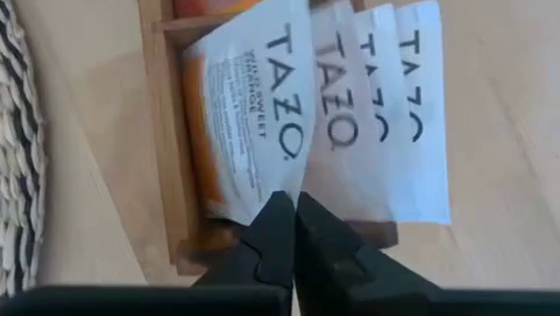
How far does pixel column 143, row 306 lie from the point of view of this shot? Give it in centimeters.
3.4 cm
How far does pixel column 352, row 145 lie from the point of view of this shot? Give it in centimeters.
11.7 cm
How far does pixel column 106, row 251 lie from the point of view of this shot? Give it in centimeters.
16.7 cm
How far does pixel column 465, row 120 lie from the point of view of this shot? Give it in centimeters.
18.6 cm
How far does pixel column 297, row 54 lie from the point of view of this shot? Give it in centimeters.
10.6 cm
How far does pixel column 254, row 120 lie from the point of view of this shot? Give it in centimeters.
11.6 cm
